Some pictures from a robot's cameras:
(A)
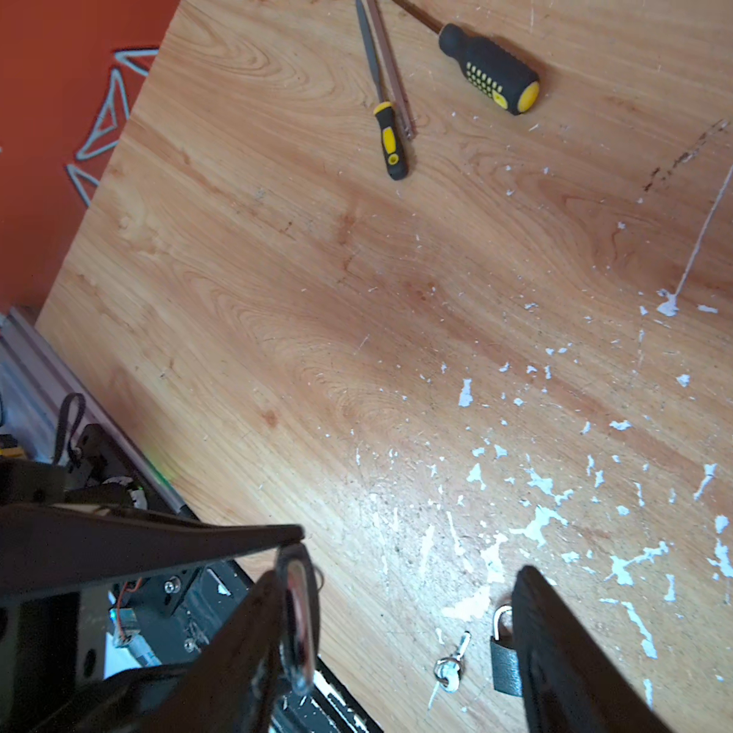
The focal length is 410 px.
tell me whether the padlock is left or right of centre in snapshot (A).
right
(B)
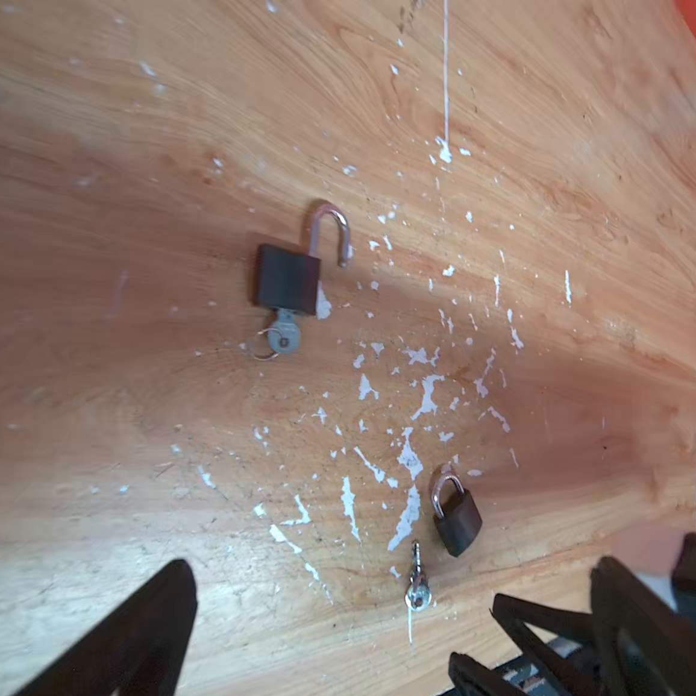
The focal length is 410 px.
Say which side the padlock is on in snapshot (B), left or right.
right
